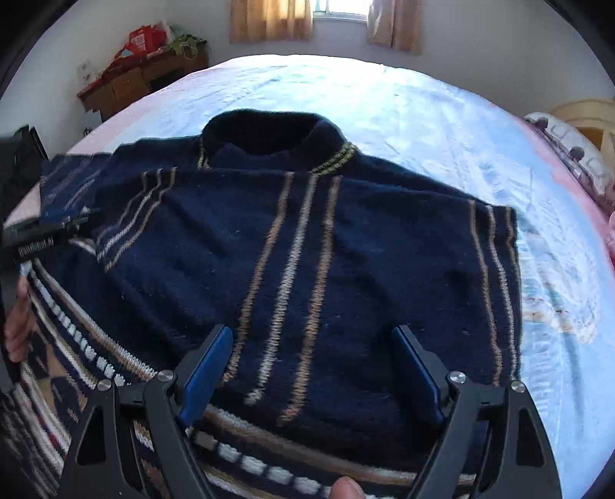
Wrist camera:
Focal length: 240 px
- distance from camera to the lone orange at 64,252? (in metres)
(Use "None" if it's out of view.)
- None
